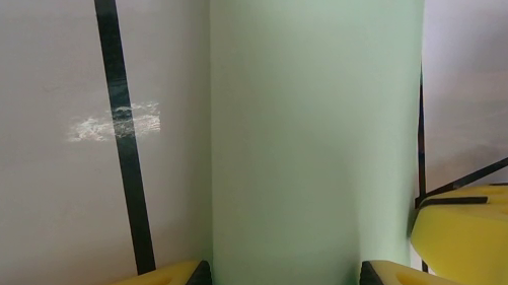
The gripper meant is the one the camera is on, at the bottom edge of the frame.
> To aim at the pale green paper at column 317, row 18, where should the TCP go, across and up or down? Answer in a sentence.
You'd go 1 cm to the right and 6 cm up.
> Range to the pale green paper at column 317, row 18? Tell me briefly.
Maybe 8 cm.
